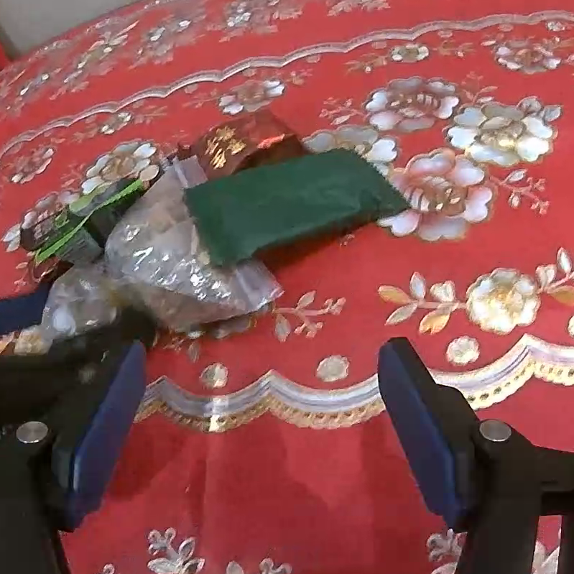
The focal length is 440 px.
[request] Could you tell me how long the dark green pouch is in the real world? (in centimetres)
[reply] close to 9.3 cm
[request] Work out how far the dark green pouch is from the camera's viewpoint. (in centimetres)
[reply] It's 19.9 cm away.
